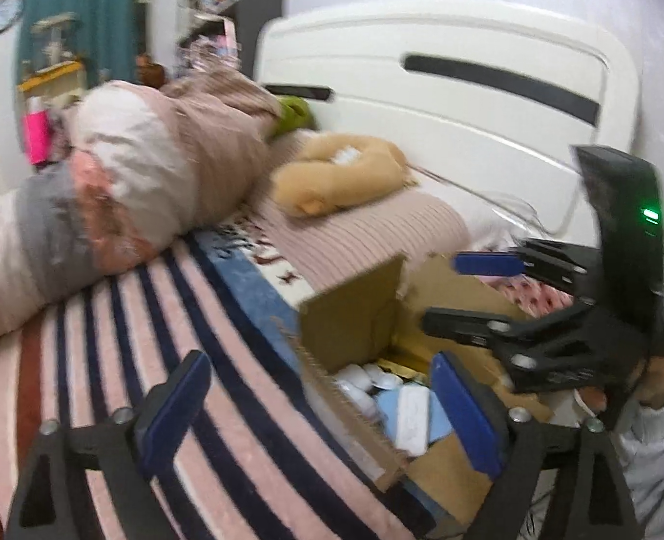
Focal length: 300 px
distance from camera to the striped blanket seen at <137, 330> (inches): 16.7
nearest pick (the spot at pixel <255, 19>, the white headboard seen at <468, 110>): white headboard seen at <468, 110>
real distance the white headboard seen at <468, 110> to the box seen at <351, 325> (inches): 23.9
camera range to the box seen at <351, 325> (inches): 12.4
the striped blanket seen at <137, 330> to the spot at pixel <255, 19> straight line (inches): 58.3
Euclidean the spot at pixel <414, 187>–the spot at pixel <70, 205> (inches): 28.3
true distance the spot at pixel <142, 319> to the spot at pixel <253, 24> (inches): 56.6
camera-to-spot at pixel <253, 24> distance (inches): 41.9
